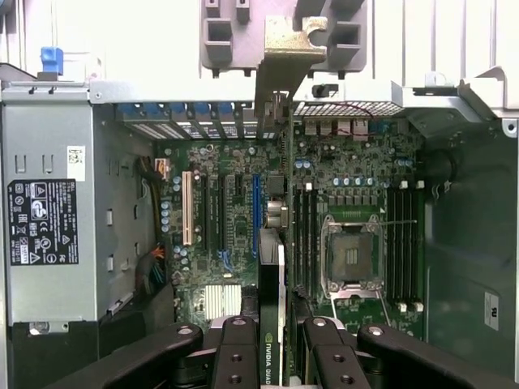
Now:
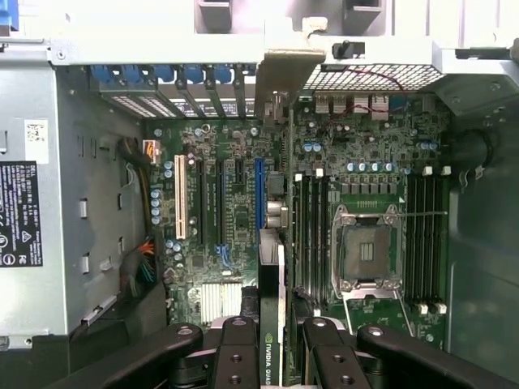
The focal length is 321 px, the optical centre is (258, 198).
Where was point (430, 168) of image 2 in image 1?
[405, 182]
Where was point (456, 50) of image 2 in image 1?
[414, 88]
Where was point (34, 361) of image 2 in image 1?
[70, 342]
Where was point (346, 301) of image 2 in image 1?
[334, 300]
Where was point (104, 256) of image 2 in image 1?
[123, 258]
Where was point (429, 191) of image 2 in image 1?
[406, 203]
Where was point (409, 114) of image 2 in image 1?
[388, 135]
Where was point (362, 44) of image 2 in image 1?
[336, 85]
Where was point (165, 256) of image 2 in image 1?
[172, 260]
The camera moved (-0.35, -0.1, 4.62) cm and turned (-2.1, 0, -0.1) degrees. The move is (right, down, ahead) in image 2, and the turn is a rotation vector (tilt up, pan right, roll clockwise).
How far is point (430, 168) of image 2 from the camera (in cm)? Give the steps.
Match in image 1: (405, 182)
Lens distortion: small
Without the rotation = (405, 182) rotated by (2.1, 0, 0.1) degrees = (405, 170)
Parallax in x = 405 - 430 = -25 px
Pixels from centre = 405 - 258 = 147 px
Depth = (focal length · move right - pixels from centre · move ahead) / parallax = (321 · (-0.35) - 147 · 4.62) / (-25) = (-112.35 - 679.14) / (-25) = -791.49 / (-25) = 31.7 cm
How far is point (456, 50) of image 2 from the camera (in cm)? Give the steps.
Match in image 1: (414, 88)
Lens distortion: small
Without the rotation = (414, 88) rotated by (2.1, 0, 0.1) degrees = (416, 75)
Parallax in x = 416 - 456 = -40 px
Pixels from centre = 416 - 258 = 158 px
Depth = (focal length · move right - pixels from centre · move ahead) / parallax = (321 · (-0.35) - 158 · 4.62) / (-40) = (-112.35 - 729.96) / (-40) = -842.31 / (-40) = 21.1 cm
